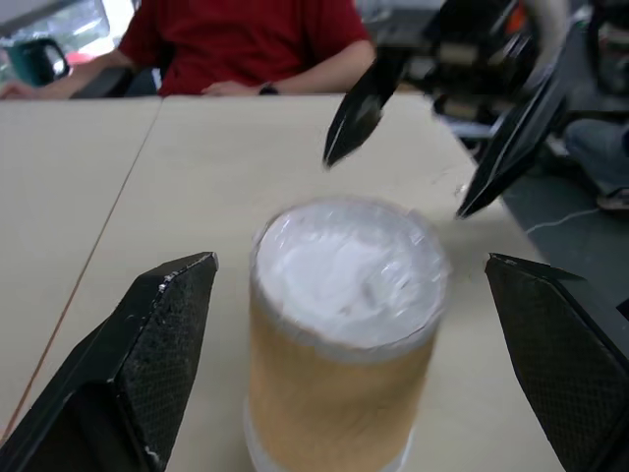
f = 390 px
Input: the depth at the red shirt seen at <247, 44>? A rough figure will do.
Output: 32 inches
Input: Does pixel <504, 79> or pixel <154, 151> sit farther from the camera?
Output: Pixel <154, 151>
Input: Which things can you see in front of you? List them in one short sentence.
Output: I can see a tan container with a whitish top, a pale table, a dark mug, a person in a red shirt and another robotic gripper.
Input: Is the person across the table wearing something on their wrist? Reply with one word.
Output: Yes
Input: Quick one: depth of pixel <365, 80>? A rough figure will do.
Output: 8 inches
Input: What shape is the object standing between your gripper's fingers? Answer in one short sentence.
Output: It is roughly a cylinder.
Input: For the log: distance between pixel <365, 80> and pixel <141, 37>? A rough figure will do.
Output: 34 inches
